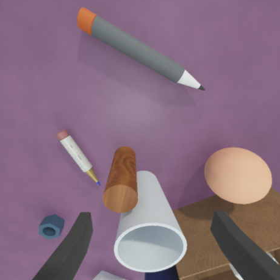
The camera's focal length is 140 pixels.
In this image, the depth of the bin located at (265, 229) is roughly 17 cm.
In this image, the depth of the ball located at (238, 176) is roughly 15 cm.
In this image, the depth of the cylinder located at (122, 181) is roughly 12 cm.
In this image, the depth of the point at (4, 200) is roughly 21 cm.
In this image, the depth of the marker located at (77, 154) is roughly 18 cm.
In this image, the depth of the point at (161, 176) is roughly 21 cm.
